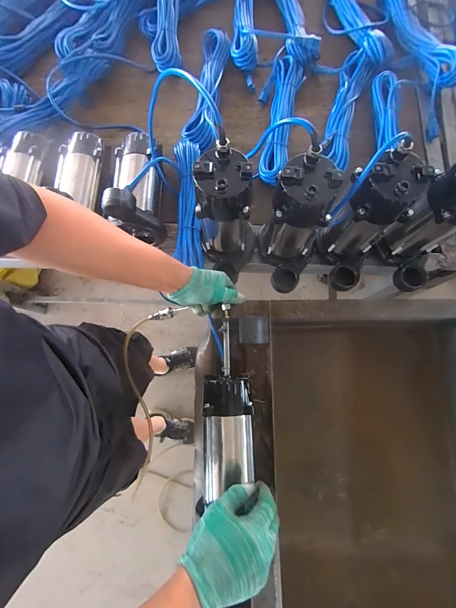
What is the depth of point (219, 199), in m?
0.424
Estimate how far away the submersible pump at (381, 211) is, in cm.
46.9
